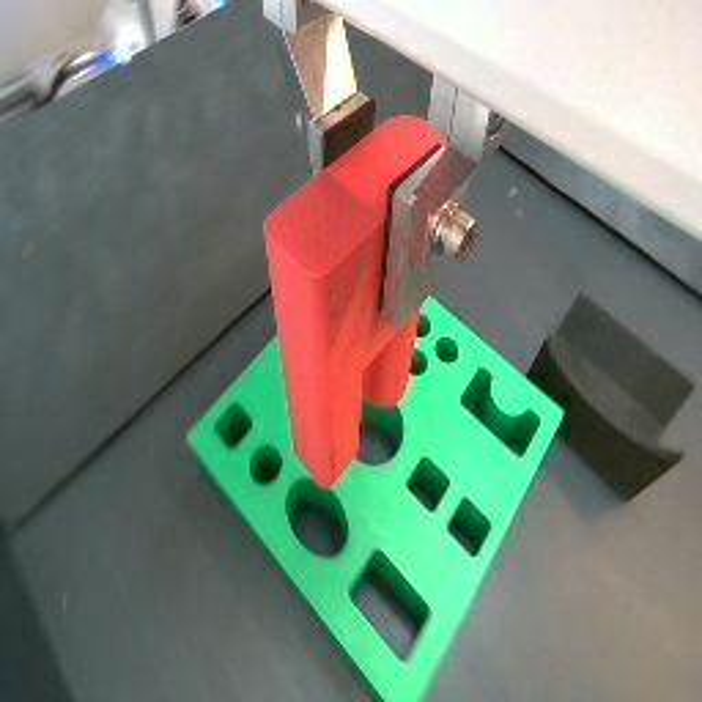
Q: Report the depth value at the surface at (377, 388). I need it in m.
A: It's about 0.211m away.
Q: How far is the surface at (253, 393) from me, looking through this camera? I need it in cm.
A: It's about 37.5cm away.
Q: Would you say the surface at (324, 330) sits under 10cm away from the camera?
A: No
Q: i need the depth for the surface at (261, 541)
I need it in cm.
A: Roughly 33.3cm from the viewpoint.
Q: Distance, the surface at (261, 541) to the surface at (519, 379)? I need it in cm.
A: I'd say 24.4cm.
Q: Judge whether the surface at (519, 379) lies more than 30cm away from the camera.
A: Yes
